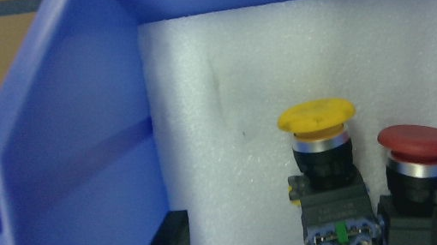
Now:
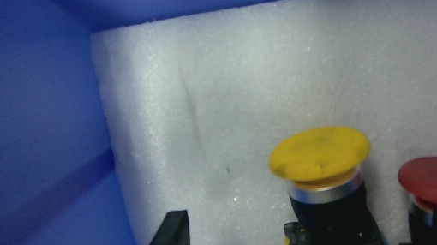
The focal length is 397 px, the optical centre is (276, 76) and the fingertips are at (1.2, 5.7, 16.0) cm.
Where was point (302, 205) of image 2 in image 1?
[303, 154]
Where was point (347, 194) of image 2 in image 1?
[337, 145]
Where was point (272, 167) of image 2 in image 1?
[279, 125]
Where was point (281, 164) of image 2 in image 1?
[287, 122]
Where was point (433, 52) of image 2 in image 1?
[407, 42]
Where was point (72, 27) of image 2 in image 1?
[126, 20]
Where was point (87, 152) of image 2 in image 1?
[131, 118]
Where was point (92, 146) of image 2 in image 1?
[135, 114]
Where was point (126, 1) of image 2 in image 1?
[171, 0]
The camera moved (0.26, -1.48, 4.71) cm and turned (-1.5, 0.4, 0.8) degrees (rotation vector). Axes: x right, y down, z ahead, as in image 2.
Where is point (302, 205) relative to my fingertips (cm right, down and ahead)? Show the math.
In image 1: (303, 154)
Lens distortion: small
With the camera's turn undone = (303, 154) rotated by (1.5, -0.4, -0.8) degrees = (301, 143)
Parallax in y = 143 - 205 = -62 px
Pixels from centre = 143 - 76 = 67 px
Depth = (focal length · move down - pixels from centre · move ahead) / parallax = (397 · (-1.48) - 67 · 4.71) / (-62) = (-587.56 - 315.57) / (-62) = -903.13 / (-62) = 14.6 cm
Right of the camera = (x - centre x) · depth / focal length = (302 - 276) · 14.6 / 397 = 1.0 cm
Down from the camera = (y - centre y) · depth / focal length = (205 - 76) · 14.6 / 397 = 4.7 cm
From the fingertips = (right, down, depth) - fingertips = (1.0, 4.7, 14.6) - (1.2, 5.7, 16.0) = (-0.2, -1.0, -1.4) cm
Between the fingers? maybe
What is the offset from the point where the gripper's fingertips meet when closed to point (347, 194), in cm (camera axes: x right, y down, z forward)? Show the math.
In image 1: (337, 145)
Lens distortion: small
With the camera's turn undone = (337, 145) rotated by (1.5, -0.4, -0.8) degrees = (335, 133)
Parallax in y = 133 - 194 = -61 px
Pixels from centre = 133 - 76 = 57 px
Depth = (focal length · move down - pixels from centre · move ahead) / parallax = (397 · (-1.48) - 57 · 4.71) / (-61) = (-587.56 - 268.47) / (-61) = -856.03 / (-61) = 14.0 cm
Right of the camera = (x - centre x) · depth / focal length = (347 - 276) · 14.0 / 397 = 2.5 cm
Down from the camera = (y - centre y) · depth / focal length = (194 - 76) · 14.0 / 397 = 4.2 cm
From the fingertips = (right, down, depth) - fingertips = (2.5, 4.2, 14.0) - (1.2, 5.7, 16.0) = (1.3, -1.5, -2.0) cm
Between the fingers? maybe
